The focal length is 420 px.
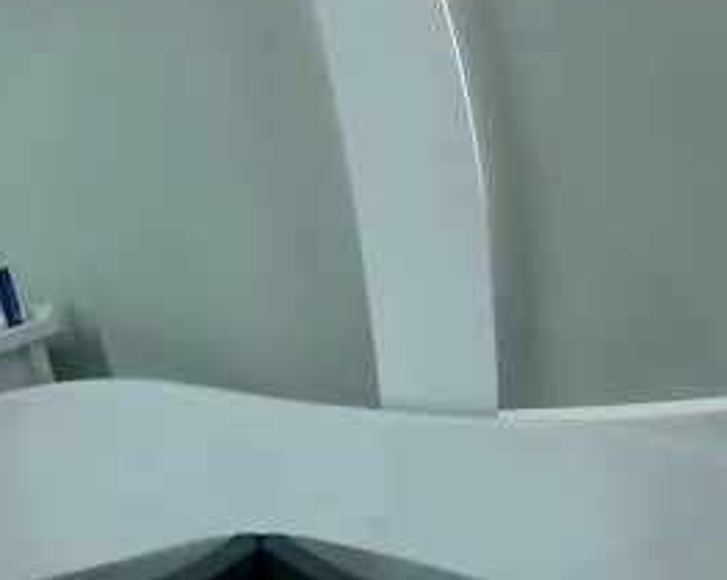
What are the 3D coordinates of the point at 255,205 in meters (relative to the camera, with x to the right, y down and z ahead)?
(-0.230, -0.188, 0.890)

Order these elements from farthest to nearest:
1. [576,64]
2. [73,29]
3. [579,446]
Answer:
[73,29], [576,64], [579,446]

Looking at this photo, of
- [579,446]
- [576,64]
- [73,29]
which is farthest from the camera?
[73,29]

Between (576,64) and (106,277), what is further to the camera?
(106,277)

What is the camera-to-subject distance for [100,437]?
71.2cm

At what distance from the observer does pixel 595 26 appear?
0.720 metres

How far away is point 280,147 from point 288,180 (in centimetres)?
7.4

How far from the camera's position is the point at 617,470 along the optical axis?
60.5 centimetres

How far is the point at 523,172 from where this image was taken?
0.791m

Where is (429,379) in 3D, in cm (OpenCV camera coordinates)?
(11.6, 15.2, 72.0)

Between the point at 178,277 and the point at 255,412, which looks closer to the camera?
the point at 255,412

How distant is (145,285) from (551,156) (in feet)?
3.164

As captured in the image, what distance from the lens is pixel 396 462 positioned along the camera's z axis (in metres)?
0.695

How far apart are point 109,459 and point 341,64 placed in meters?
0.881

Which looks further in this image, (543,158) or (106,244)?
(106,244)

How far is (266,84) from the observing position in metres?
0.845

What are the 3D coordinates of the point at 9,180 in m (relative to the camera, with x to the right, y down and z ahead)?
(-1.107, -0.390, 1.027)

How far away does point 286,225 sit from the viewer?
88.5 centimetres

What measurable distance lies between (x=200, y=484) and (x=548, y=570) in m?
0.669

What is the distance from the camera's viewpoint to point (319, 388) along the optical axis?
92.8 cm

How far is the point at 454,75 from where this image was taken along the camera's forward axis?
2.130ft

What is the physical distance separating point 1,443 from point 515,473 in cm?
92.9

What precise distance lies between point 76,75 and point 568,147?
1207 mm
